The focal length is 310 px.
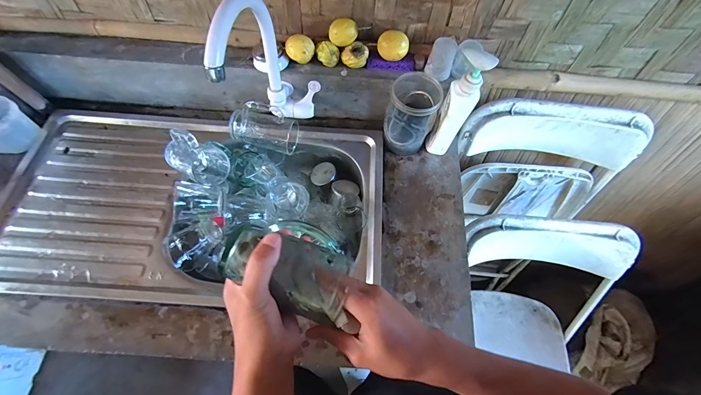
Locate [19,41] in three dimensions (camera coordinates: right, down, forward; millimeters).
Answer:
(-700, -330, 659)

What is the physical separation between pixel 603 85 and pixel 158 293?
1.01 m

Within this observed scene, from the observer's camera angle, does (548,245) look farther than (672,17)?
Yes

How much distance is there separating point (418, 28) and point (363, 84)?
0.15 metres

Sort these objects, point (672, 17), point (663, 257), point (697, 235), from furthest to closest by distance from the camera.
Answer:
point (663, 257) → point (697, 235) → point (672, 17)

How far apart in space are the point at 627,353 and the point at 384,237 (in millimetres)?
1172

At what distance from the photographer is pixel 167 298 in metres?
0.55

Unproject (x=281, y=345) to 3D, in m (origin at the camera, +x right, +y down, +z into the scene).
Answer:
(-0.065, 0.140, 0.295)

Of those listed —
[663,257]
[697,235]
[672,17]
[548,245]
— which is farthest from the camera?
[663,257]

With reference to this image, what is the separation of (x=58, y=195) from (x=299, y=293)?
25.24 inches

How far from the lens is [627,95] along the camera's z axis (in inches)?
27.92

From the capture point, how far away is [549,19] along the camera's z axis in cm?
60.6

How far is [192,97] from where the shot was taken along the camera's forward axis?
0.72 metres

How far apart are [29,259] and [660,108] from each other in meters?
1.38

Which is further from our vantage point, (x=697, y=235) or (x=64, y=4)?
(x=697, y=235)

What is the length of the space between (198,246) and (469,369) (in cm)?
49.9

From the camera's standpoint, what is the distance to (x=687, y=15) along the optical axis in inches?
23.38

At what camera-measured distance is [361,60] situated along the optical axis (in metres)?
0.62

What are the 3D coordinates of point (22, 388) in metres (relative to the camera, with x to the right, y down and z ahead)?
(-1.243, 0.724, 1.179)

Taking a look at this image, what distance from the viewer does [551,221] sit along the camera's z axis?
0.72m

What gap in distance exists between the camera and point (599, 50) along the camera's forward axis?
64.3 cm

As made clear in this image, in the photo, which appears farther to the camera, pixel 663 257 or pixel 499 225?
pixel 663 257

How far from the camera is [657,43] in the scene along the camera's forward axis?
24.76 inches
